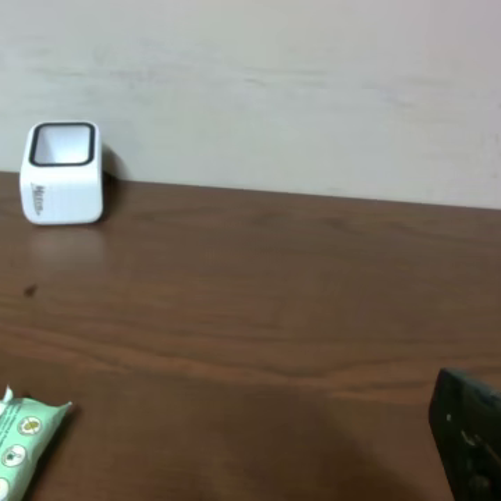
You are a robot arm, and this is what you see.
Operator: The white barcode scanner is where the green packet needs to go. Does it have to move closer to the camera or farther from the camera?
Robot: farther
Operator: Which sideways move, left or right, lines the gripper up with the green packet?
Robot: left
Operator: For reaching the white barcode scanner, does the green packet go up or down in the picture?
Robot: up
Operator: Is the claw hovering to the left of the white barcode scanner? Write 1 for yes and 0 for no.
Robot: 0
